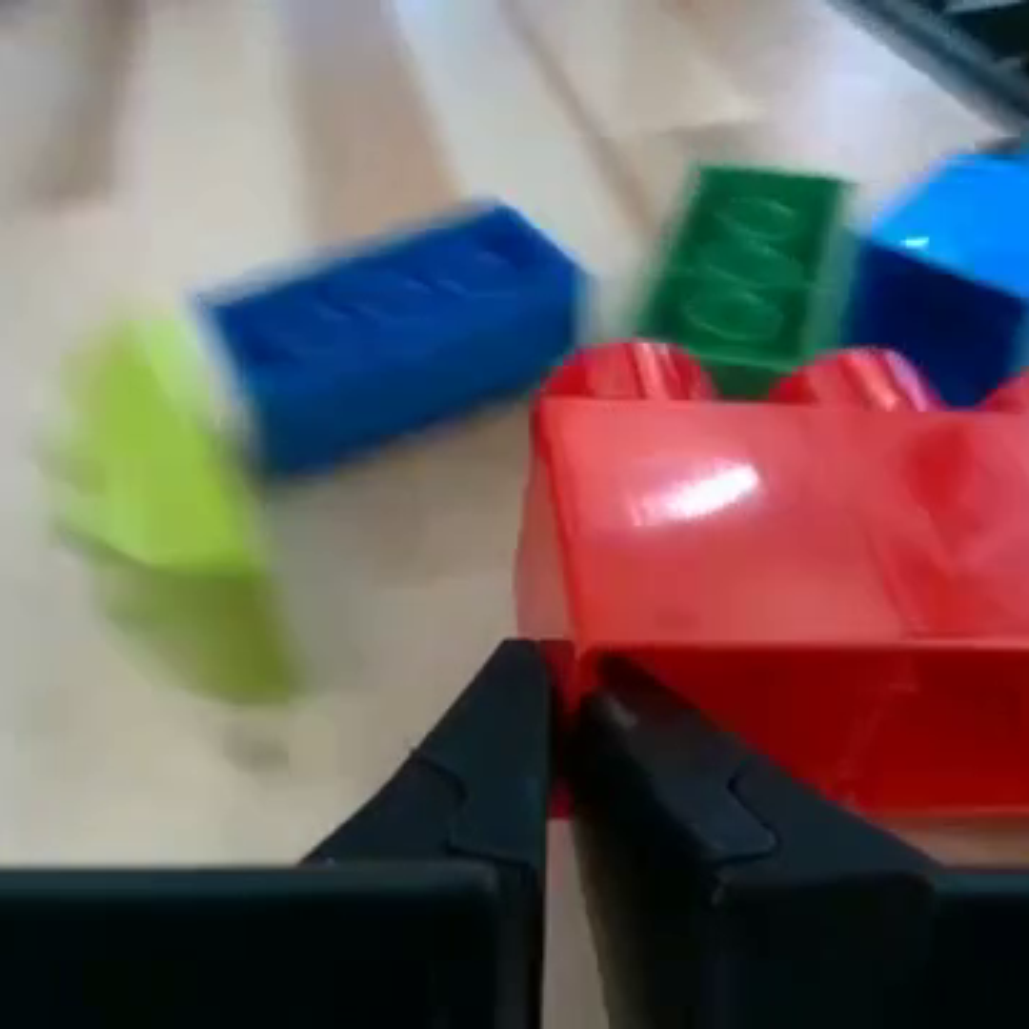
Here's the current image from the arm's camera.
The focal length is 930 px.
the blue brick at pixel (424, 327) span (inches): 2.4
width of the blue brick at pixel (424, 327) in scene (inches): 1.3
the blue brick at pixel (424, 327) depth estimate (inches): 6.1
